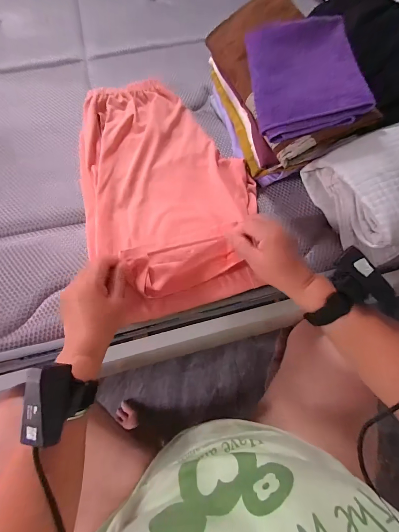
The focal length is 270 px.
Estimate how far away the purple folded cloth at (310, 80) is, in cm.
37.1
